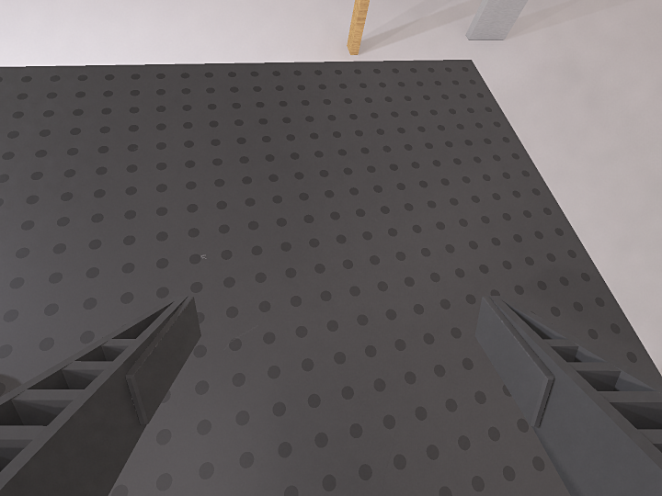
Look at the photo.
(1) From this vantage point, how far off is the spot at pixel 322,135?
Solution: 0.257 meters
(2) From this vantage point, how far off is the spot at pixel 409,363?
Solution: 0.188 meters
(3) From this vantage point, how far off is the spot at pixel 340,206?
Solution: 0.229 meters
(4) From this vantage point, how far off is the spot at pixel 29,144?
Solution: 0.218 meters
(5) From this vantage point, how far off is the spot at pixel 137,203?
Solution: 0.209 meters
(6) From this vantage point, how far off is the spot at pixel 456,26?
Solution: 1.927 meters
